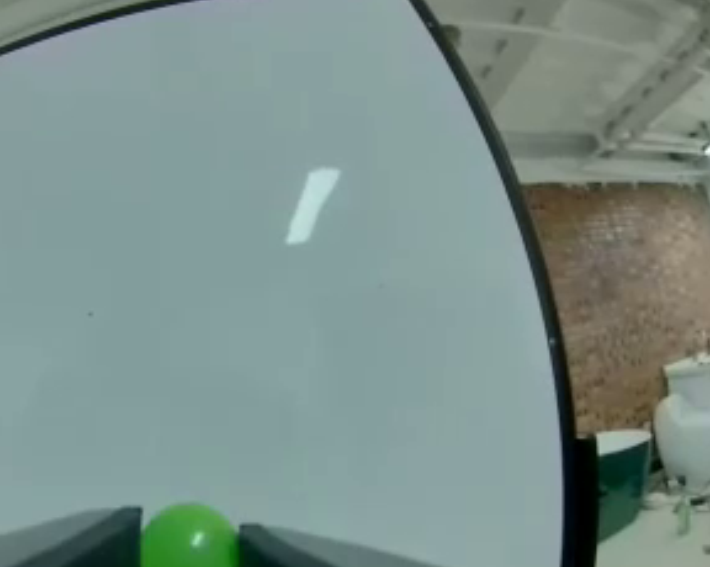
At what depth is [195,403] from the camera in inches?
10.54

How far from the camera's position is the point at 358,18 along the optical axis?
43.8 centimetres

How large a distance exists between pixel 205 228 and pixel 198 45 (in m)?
0.240

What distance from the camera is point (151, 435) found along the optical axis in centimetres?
25.0

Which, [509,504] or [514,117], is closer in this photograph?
[509,504]

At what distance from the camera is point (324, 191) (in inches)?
13.80

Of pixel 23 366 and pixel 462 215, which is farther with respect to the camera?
pixel 462 215

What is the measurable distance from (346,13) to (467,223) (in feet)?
0.969

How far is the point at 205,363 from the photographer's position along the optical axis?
27.9 centimetres

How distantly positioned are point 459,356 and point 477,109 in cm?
27.0

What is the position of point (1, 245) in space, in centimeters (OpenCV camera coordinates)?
(-33.0, -4.9, 25.0)

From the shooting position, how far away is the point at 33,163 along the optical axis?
282 mm

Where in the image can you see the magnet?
(191, 553)

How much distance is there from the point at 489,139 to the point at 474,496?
13.65 inches

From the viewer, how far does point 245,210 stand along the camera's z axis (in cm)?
32.5

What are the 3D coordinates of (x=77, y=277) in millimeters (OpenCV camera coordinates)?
(-238, -11, 266)

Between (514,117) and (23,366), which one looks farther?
(514,117)

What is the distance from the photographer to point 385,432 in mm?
306
